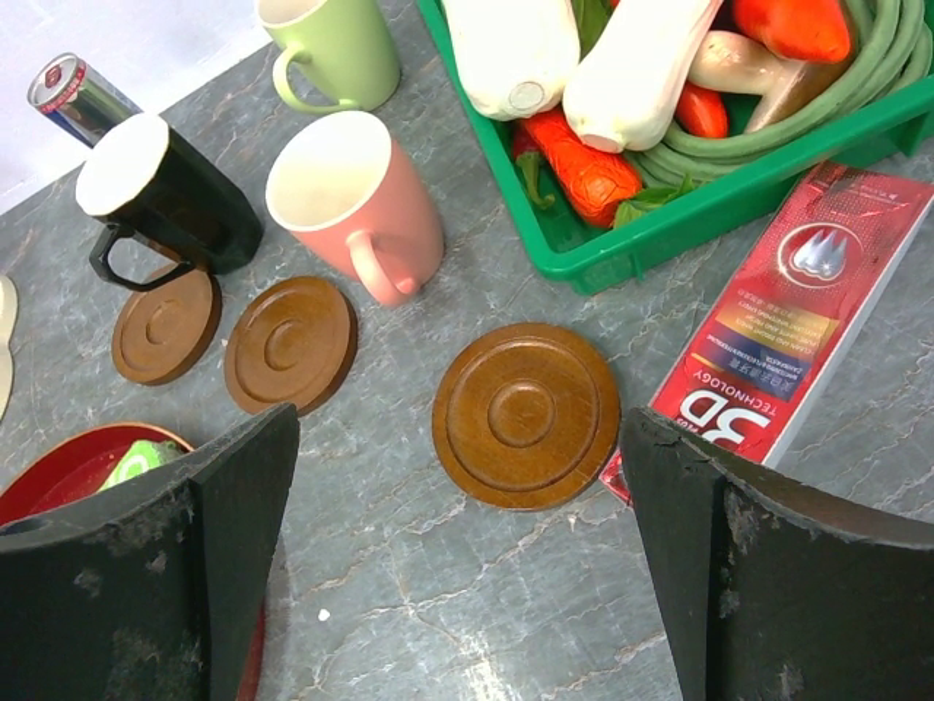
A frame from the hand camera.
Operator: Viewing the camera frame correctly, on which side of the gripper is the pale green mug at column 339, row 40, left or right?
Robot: Left
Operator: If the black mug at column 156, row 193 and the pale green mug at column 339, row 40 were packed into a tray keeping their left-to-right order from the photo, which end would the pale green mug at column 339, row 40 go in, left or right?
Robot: Right
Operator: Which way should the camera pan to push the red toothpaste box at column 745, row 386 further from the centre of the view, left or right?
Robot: Left
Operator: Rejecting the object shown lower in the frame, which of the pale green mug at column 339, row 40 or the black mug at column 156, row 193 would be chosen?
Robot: The pale green mug
